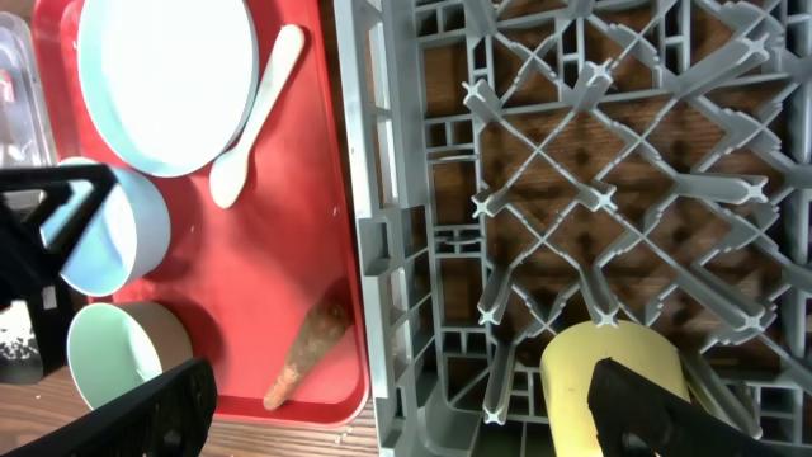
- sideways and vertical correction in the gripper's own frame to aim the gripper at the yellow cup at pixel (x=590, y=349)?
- The gripper should go 98 mm right and 76 mm down.
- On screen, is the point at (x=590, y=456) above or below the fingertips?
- In the photo, the point at (x=590, y=456) is below the fingertips.
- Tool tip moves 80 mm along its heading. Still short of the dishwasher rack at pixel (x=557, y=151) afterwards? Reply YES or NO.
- YES
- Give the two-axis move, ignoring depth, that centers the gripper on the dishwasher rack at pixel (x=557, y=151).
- Slide 97 mm right and 7 mm up.
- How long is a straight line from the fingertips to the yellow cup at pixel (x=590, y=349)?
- Close to 158 mm.
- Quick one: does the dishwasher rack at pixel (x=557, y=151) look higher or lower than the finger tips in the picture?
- The dishwasher rack at pixel (x=557, y=151) is higher in the picture.
